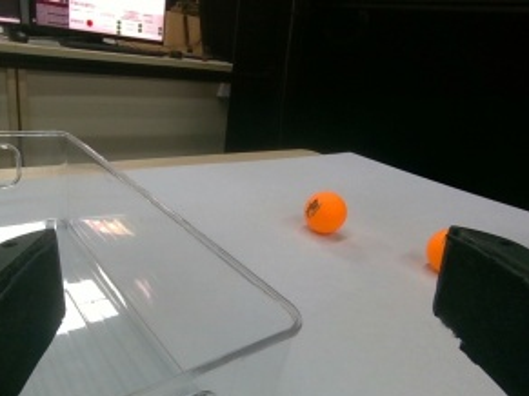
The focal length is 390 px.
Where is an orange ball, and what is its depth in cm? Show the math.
Pixel: (326, 209)
Opposite edges: (304, 212), (346, 212)
Apparent size = 346 − 304 = 42 px
Real size ≈ 3.8 cm
Depth = focal length × real size / apparent size = 390 × 3.8 / 42 = 35.3 cm
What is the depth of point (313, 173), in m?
0.572
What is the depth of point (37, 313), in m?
0.072
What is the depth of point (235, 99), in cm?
146.5
